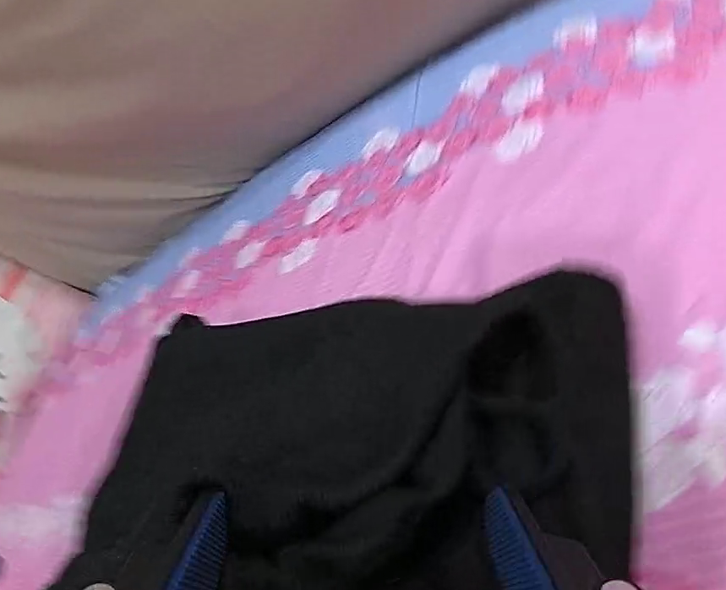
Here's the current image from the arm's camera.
At what distance from the camera does point (677, 37) appear in cm? 28.3
which one is more distant point (106, 388) or point (472, 82) point (106, 388)
Find the distance between point (666, 312) and the camera. Use cm. 18.9
hey which is further back, point (117, 92) or point (102, 33) point (117, 92)
